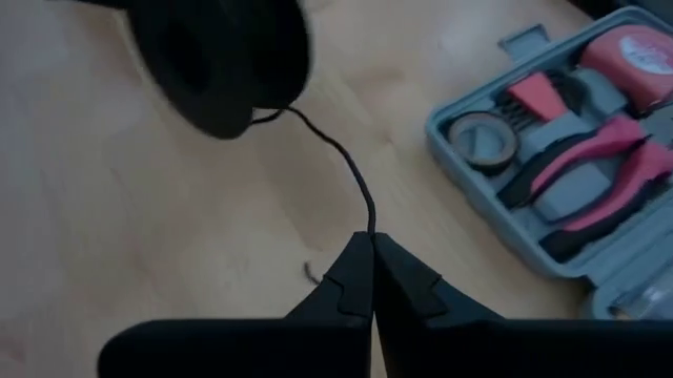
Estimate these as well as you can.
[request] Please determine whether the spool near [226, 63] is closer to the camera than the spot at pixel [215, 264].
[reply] yes
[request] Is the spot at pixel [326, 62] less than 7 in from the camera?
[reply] no
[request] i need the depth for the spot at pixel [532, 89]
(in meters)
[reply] about 0.230 m
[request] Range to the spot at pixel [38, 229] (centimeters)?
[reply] about 21.2 cm
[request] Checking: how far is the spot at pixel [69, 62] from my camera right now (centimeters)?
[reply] about 27.3 cm
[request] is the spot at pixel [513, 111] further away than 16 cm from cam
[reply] yes
